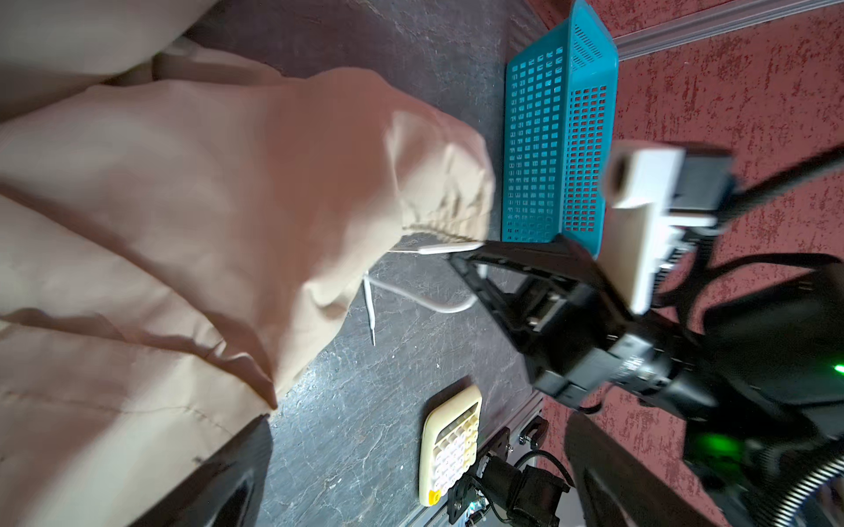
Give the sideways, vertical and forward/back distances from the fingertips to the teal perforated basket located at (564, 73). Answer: 191 mm right, 119 mm up, 374 mm forward
